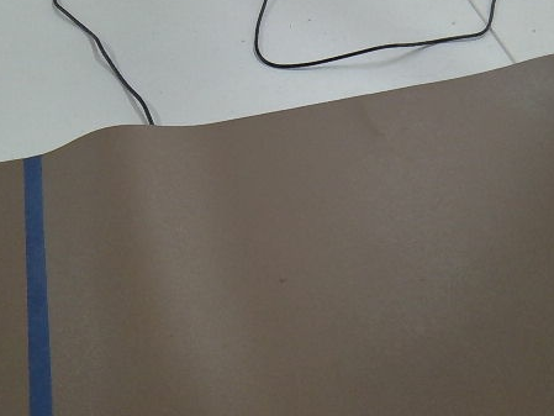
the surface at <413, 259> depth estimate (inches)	11.7
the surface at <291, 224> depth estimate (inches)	12.2
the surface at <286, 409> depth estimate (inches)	9.9
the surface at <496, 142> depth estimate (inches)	13.6
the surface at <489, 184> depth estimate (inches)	12.9
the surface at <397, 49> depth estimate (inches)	22.1
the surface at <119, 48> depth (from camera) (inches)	22.1
